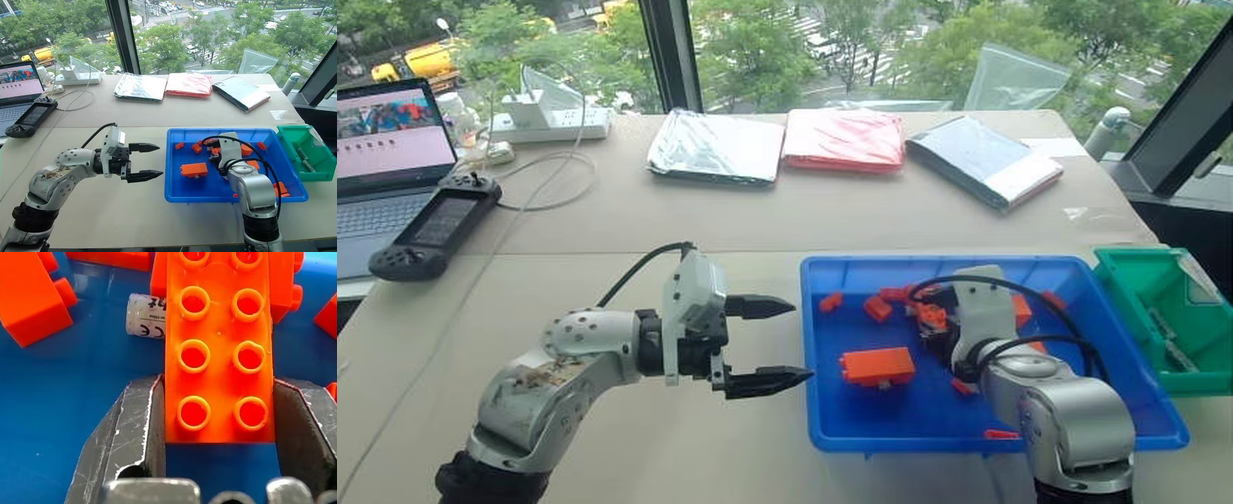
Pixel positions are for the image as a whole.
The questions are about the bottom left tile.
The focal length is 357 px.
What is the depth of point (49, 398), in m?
0.114
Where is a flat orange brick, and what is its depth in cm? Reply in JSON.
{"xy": [218, 336], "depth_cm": 9.6}
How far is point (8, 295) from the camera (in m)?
0.108
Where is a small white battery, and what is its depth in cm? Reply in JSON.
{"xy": [143, 317], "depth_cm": 11.4}
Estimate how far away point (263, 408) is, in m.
0.091
